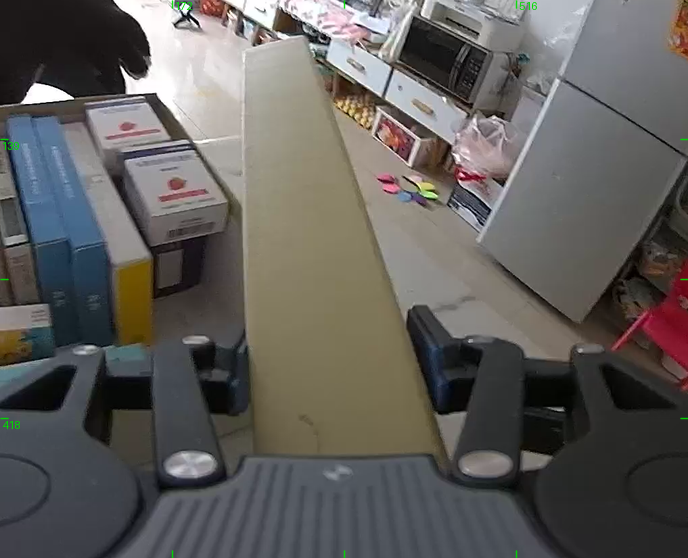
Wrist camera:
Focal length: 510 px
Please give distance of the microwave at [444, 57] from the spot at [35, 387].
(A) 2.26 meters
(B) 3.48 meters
A

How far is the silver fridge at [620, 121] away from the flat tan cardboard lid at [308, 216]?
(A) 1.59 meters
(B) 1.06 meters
A

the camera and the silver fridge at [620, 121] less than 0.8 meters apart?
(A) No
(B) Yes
A

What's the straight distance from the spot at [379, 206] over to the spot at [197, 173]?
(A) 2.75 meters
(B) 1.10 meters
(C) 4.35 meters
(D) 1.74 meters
D

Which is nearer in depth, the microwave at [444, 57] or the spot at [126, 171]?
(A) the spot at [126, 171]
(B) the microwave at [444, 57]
A

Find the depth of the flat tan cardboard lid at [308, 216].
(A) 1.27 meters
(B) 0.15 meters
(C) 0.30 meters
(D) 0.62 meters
B

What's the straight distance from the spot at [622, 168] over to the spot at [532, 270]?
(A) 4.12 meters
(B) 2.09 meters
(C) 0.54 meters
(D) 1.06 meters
C

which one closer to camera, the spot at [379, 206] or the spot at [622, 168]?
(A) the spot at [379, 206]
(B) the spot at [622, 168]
B

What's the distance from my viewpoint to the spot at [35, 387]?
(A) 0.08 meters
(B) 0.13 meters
A

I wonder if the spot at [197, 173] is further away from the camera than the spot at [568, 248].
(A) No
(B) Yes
A

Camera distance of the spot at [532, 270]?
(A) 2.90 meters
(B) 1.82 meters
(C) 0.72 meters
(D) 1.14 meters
B

